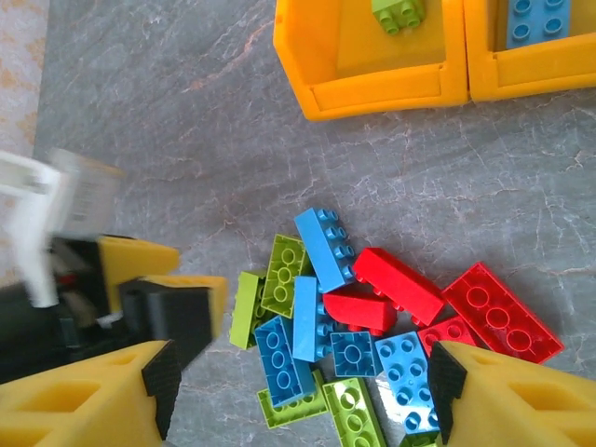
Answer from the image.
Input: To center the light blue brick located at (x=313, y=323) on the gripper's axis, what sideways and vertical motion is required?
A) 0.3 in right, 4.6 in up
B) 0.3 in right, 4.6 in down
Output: B
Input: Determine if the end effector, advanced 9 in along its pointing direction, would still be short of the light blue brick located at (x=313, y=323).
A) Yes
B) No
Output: B
